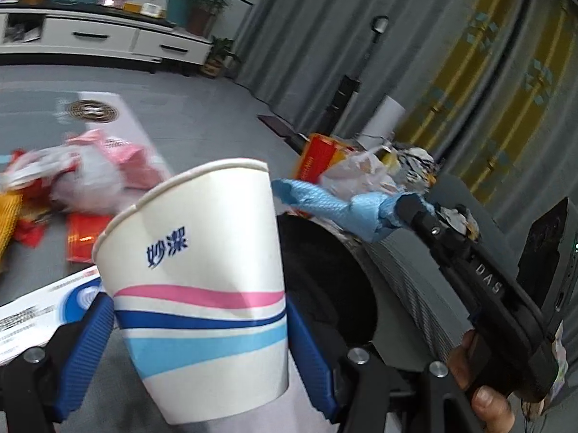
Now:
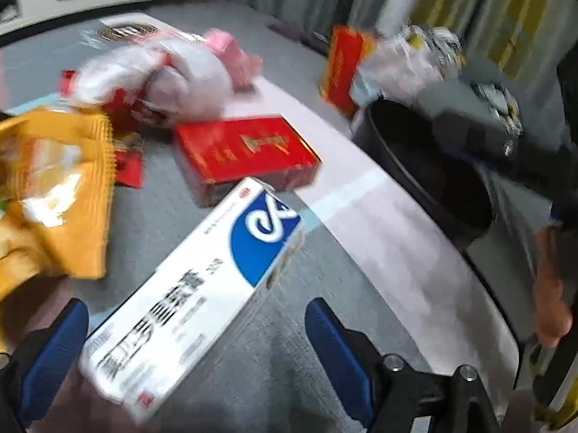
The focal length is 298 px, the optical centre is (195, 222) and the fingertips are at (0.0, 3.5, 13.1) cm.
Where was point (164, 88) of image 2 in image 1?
[66, 186]
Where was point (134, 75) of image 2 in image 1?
[51, 170]
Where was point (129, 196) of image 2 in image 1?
[26, 251]
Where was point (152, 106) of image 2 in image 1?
[57, 196]
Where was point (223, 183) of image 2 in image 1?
[82, 263]
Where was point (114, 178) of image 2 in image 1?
[10, 239]
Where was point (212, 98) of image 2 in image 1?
[100, 200]
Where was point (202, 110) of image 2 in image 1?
[91, 207]
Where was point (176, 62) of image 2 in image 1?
[78, 170]
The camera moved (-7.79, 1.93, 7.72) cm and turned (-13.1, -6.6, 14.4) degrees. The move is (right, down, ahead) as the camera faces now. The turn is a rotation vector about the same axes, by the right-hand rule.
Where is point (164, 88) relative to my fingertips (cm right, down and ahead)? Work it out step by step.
Same point in image 1: (66, 186)
Lens distortion: too large to triangulate
Depth ≈ 15.9 cm
Right of the camera ≈ -1.8 cm
Down from the camera ≈ -7.7 cm
From the fingertips = (right, down, depth) − fingertips = (-1.8, -7.7, 15.9) − (0.0, 3.5, 13.1) = (-1.8, -11.2, 2.8) cm
Between the fingers? no
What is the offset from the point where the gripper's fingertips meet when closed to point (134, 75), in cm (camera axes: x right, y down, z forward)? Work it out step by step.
Same point in image 1: (51, 170)
Lens distortion: too large to triangulate
Depth ≈ 14.2 cm
Right of the camera ≈ -3.3 cm
Down from the camera ≈ -7.8 cm
From the fingertips = (right, down, depth) − fingertips = (-3.3, -7.8, 14.2) − (0.0, 3.5, 13.1) = (-3.3, -11.3, 1.1) cm
Between the fingers? no
